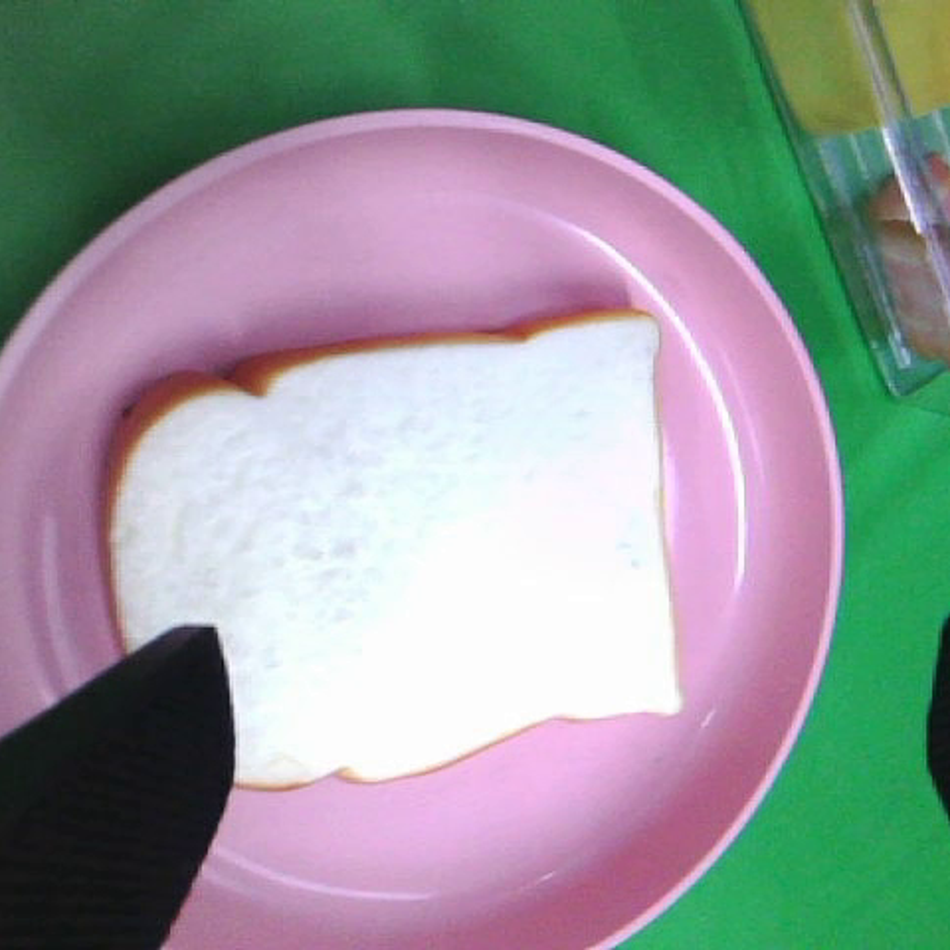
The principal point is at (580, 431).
Give the position of the bread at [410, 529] in the camera frame (x right, y down, z forward), in inches.
(-1.5, 0.9, 8.7)
